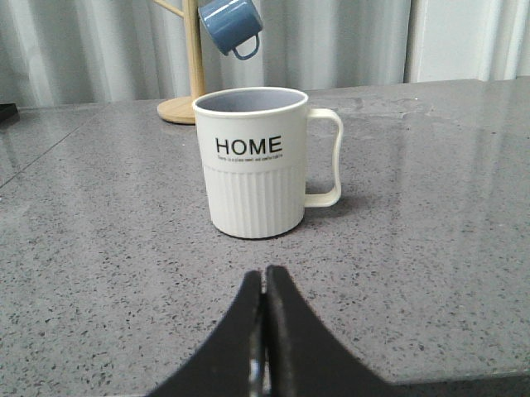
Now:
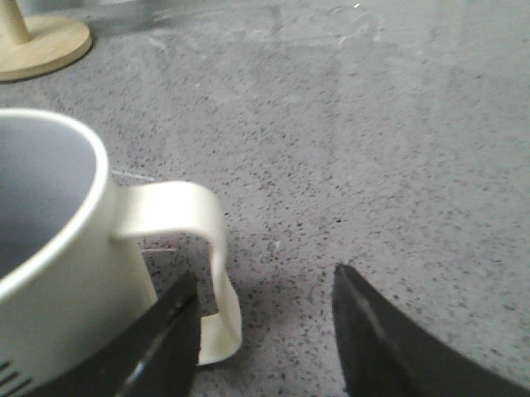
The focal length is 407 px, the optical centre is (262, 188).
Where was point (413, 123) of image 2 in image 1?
[444, 149]
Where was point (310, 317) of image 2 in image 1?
[373, 207]
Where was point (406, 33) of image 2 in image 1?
[448, 112]
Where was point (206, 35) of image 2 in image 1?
hidden
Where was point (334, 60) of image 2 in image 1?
[397, 123]
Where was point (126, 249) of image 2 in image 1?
[306, 127]
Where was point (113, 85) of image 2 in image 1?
hidden
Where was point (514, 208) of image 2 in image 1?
[498, 182]
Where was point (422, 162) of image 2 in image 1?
[446, 163]
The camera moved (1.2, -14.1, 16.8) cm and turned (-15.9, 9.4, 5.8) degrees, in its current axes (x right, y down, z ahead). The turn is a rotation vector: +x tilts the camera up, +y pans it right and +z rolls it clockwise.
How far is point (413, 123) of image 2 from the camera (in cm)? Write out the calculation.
Same point in image 1: (444, 149)
Lens distortion: small
With the camera's turn undone = (444, 149) rotated by (15.9, -9.4, -5.8) degrees = (368, 19)
Shift in y = 19 − 123 = -104 px
Pixels from centre = 19 − 188 = -169 px
Depth = (focal length × move down − pixels from centre × move ahead) / shift = (407 × (-14.1) − (-169) × 16.8) / (-104) = (-5738.7 − (-2839.2)) / (-104) = -2899.5 / (-104) = 27.9 cm
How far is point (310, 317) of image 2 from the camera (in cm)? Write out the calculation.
Same point in image 1: (373, 207)
Lens distortion: small
With the camera's turn undone = (373, 207) rotated by (15.9, -9.4, -5.8) degrees = (301, 85)
Shift in y = 85 − 317 = -232 px
Pixels from centre = 85 − 188 = -103 px
Depth = (focal length × move down − pixels from centre × move ahead) / shift = (407 × (-14.1) − (-103) × 16.8) / (-232) = (-5738.7 − (-1730.4)) / (-232) = -4008.3 / (-232) = 17.3 cm
